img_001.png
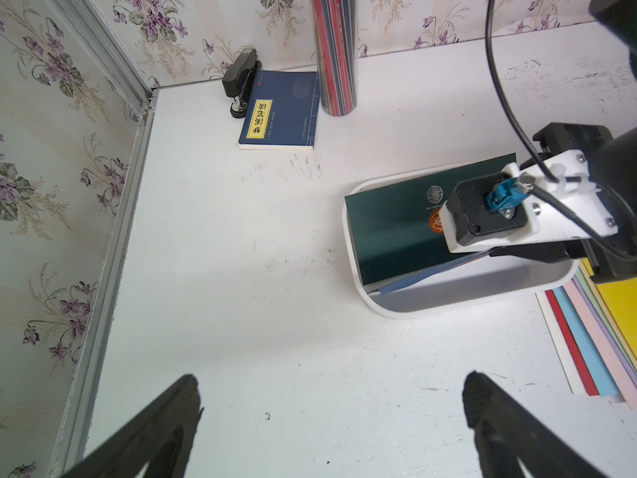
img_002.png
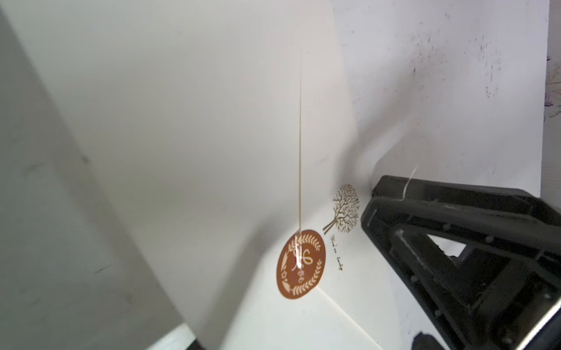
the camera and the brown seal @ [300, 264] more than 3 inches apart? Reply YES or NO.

YES

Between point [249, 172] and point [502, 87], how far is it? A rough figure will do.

11 inches

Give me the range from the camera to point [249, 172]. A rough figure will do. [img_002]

5 inches

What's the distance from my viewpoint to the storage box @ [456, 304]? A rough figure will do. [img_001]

11 inches

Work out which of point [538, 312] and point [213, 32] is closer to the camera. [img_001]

point [538, 312]

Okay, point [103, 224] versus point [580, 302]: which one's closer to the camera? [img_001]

point [580, 302]

